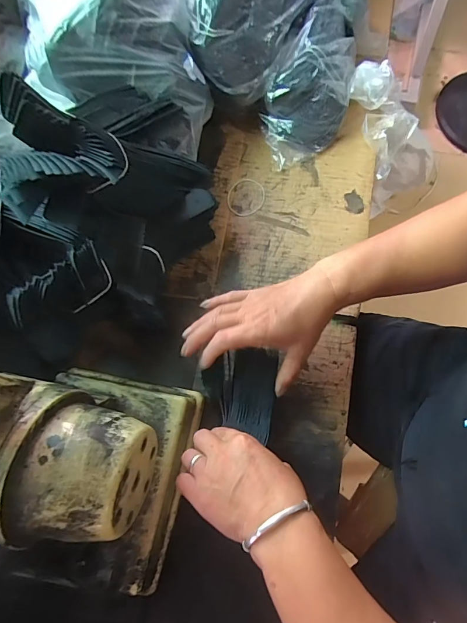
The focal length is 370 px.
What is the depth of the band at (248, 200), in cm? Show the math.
Edge pixels: (246, 177), (246, 217)
Real size ~ 5.7 cm
Apparent size = 217 - 177 = 40 px
Distance = focal length * real size / apparent size = 370 * 5.7 / 40 = 52.7 cm
